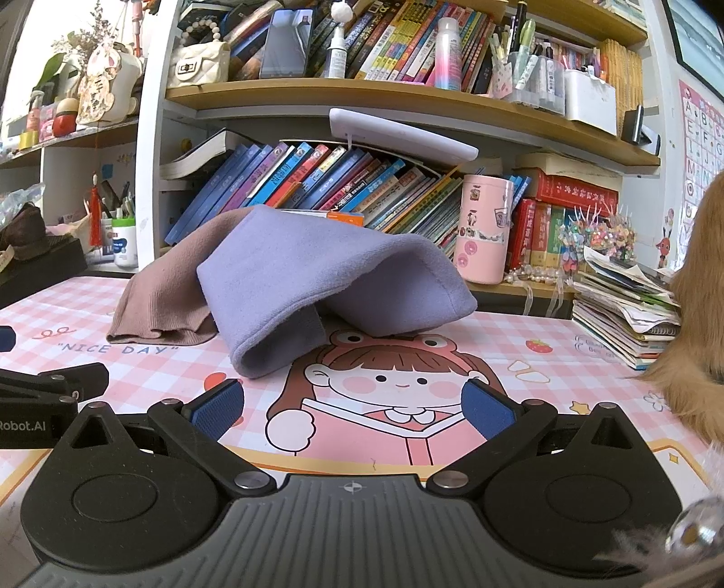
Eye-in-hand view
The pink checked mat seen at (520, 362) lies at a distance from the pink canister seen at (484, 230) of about 0.211 metres.
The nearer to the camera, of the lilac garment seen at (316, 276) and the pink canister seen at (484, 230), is the lilac garment.
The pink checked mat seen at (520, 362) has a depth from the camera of 0.334 metres.
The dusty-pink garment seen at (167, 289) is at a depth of 0.319 metres.
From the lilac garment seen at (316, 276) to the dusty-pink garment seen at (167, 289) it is 0.177 metres.
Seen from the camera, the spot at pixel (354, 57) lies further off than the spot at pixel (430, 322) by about 0.123 metres.
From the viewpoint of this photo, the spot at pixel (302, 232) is 0.312 metres away.
